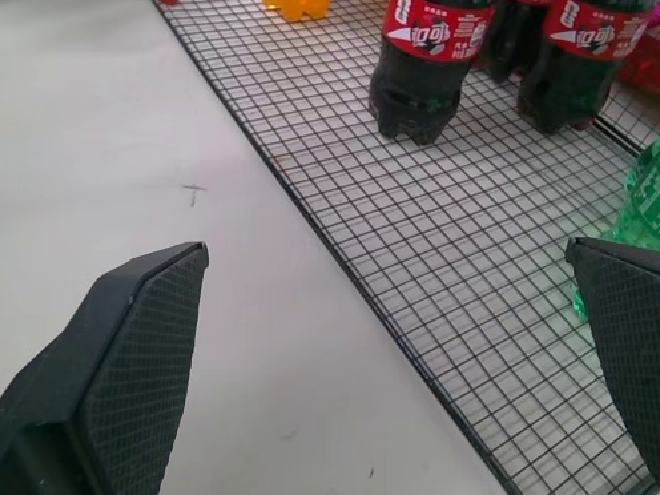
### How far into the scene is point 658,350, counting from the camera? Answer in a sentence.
Its depth is about 0.074 m.

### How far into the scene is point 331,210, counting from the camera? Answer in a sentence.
Its depth is about 0.301 m.

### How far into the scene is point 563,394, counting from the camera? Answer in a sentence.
Its depth is about 0.247 m.

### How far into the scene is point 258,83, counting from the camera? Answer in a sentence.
Its depth is about 0.372 m.

